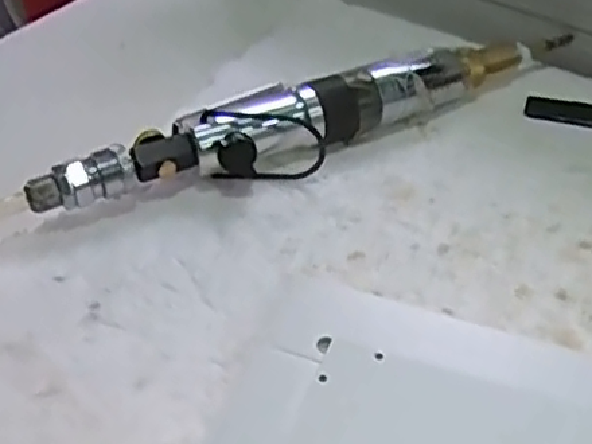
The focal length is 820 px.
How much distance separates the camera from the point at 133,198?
0.397 meters

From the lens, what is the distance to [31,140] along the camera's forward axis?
1.991 feet

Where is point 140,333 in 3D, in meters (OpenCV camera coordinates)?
(-0.064, 0.046, 0.338)

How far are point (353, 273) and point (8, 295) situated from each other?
148 millimetres

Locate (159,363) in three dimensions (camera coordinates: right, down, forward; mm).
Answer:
(-54, 57, 327)

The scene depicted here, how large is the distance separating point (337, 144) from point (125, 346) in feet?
0.520

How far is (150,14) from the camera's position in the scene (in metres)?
0.642

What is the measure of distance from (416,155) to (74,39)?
0.988ft

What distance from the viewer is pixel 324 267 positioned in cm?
36.4

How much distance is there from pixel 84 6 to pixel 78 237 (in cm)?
27.6

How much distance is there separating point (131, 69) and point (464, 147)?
31.9 cm

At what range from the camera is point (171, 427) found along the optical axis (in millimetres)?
304

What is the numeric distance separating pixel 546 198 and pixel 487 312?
86 millimetres

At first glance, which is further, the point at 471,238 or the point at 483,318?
the point at 471,238

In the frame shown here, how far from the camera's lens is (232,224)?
388mm

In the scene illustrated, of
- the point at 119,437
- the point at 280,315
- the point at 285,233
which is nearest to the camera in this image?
the point at 119,437

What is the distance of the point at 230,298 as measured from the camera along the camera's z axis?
35.4cm

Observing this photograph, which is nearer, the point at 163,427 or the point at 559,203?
the point at 163,427

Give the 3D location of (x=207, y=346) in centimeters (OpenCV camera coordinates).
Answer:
(-3.6, 5.0, 33.2)

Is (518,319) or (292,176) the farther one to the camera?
(292,176)

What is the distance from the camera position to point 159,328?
13.41 inches

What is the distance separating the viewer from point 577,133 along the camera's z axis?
17.37 inches

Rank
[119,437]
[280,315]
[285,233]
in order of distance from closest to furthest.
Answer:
[119,437]
[280,315]
[285,233]
